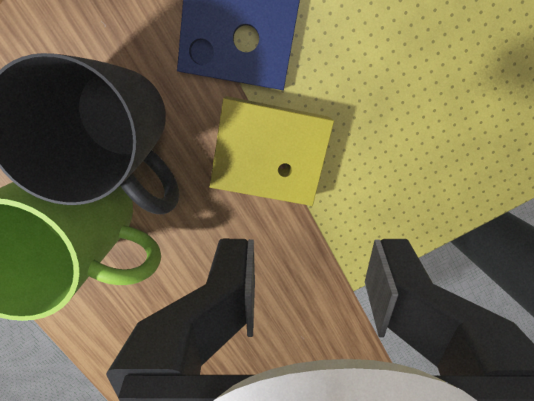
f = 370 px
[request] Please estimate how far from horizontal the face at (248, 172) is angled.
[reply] roughly 0°
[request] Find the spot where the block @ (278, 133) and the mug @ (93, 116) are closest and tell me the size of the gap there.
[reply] roughly 23 mm
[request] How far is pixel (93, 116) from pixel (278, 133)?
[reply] roughly 138 mm
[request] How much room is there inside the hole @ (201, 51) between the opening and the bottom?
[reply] roughly 9 mm
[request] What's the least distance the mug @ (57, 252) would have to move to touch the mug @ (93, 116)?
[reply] roughly 5 mm
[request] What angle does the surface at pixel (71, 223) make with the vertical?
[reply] roughly 0°
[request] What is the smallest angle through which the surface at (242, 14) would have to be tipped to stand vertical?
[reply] roughly 90°
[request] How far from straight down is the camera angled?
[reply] roughly 19°
